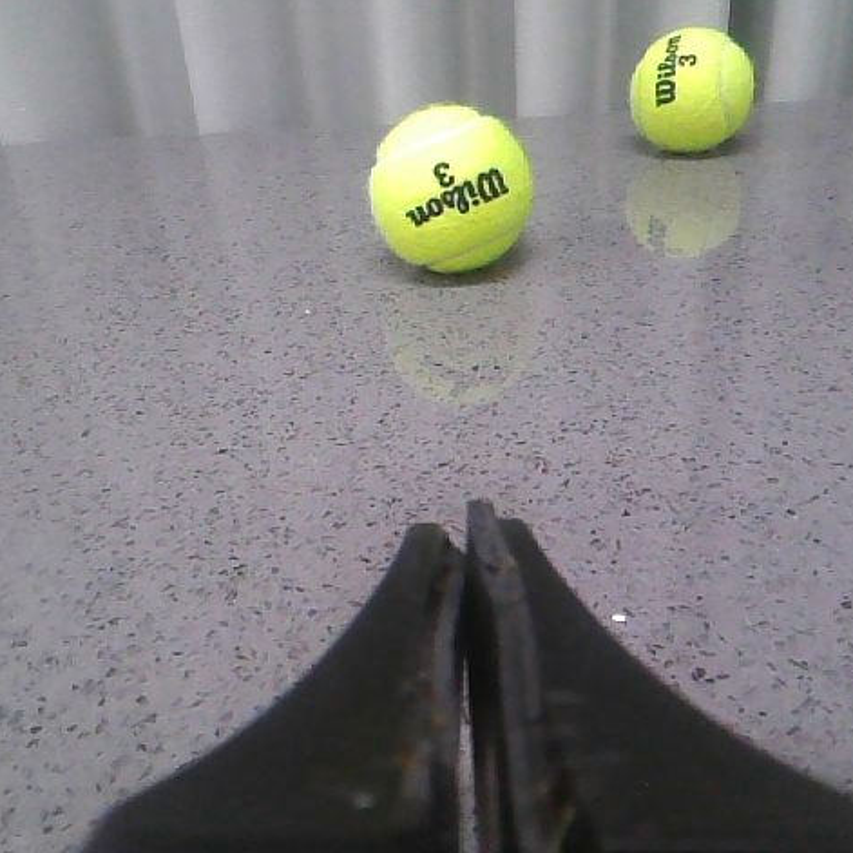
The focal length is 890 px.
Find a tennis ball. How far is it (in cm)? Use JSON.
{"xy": [450, 187], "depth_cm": 34.4}
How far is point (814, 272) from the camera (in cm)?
35.9
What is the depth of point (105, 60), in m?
0.633
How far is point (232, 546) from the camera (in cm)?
22.8
